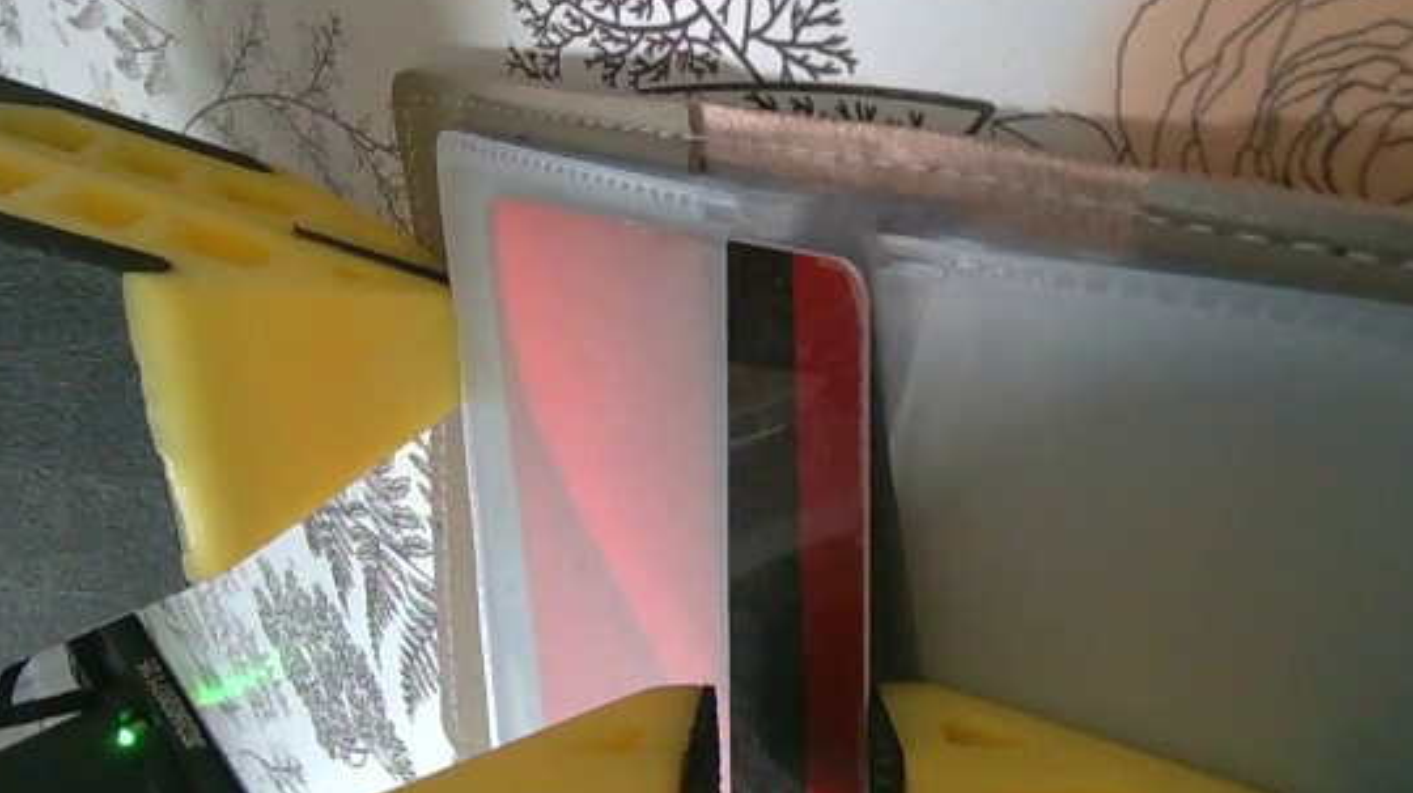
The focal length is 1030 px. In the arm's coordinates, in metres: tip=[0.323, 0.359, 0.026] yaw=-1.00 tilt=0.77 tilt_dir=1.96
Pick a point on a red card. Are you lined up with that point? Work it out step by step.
Red card: pixel (799, 495)
Going straight down, the gripper lands at: (802, 722)
Offset right in the picture ≈ -0.001 m
Offset up in the picture ≈ 0.022 m
Picture right, in the arm's axes = (cos(yaw), sin(yaw)) = (cos(-1.00), sin(-1.00)) = (0.540, -0.841)
Picture up, in the arm's axes = (-sin(yaw), cos(yaw)) = (0.841, 0.540)
Move = offset right × picture right + offset up × picture up = -0.001 × (0.540, -0.841) + 0.022 × (0.841, 0.540) = (0.018, 0.013) m
New position = tip + move = (0.323, 0.359) + (0.018, 0.013) = (0.341, 0.372) m
Distance to move = √(0.018² + 0.013²) = 0.022 m
Lined up (within 0.02 m)? 0.022 ≥ 0.02, so no
